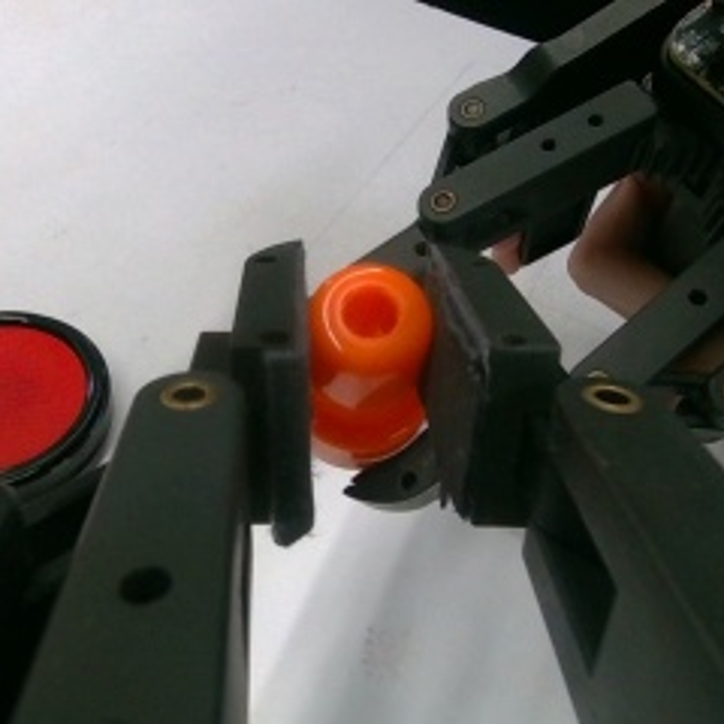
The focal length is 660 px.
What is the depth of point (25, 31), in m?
0.358
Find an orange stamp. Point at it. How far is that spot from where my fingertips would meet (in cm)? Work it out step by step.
Where the fingertips would meet: at (348, 333), depth ≈ 10.8 cm
Orange stamp: at (369, 375), depth ≈ 10.1 cm
Ahead = object depth - fingertip depth = 10.1 - 10.8 = -0.7 cm
Right of the fingertips ≈ 0.3 cm
Down from the fingertips ≈ 0.7 cm
Straight-line distance = √(ahead² + right² + down²) = √((-0.7)² + 0.3² + 0.7²) = 1.0 cm
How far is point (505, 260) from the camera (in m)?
0.154
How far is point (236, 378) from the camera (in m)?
0.083
